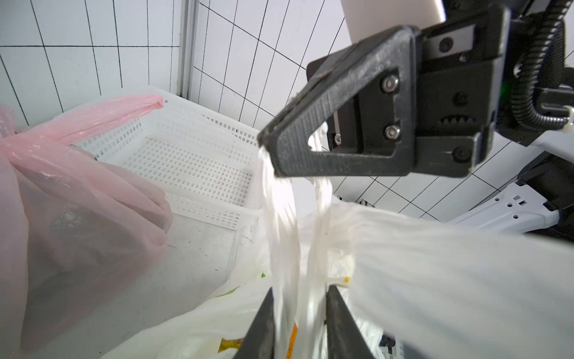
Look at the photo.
(1) How far are the fingers' ends from the tied pink bag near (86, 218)? Give it in cm. A rough figure will do.
Solution: 25 cm
